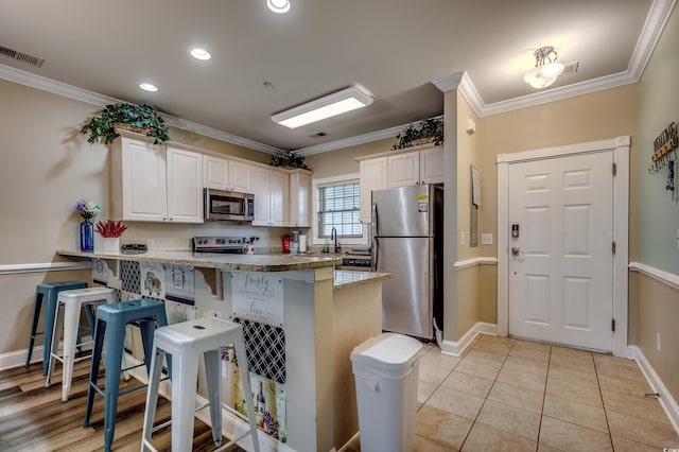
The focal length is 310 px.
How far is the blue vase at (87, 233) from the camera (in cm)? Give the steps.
Opposite edges: (86, 219), (86, 251)
True size ~ 32.8 cm
Size in pixels = 251 - 219 = 32 px
Distance from the camera = focal length * true size / size in pixels = 310 * 32.8 / 32 = 317.8 cm
